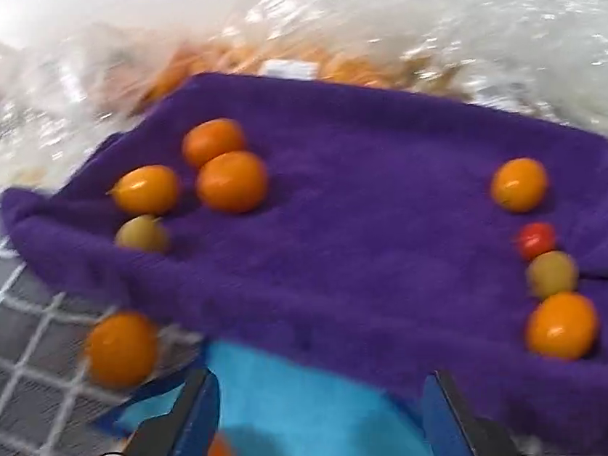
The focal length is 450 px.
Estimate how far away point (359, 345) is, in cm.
17.4
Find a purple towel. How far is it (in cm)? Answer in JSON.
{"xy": [378, 266], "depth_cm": 23.0}
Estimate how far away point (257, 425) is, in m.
0.178
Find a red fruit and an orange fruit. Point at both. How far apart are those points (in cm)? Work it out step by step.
Red fruit: at (536, 237), depth ≈ 21.4 cm
Orange fruit: at (233, 181), depth ≈ 25.2 cm
Offset in the image plane ≈ 16.6 cm
Depth offset = 25.2 − 21.4 = 3.8 cm
Total distance = √(offset in the image plane² + depth offset²) = √(16.6² + 3.8²) = 17.0 cm
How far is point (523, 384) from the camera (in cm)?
15.3
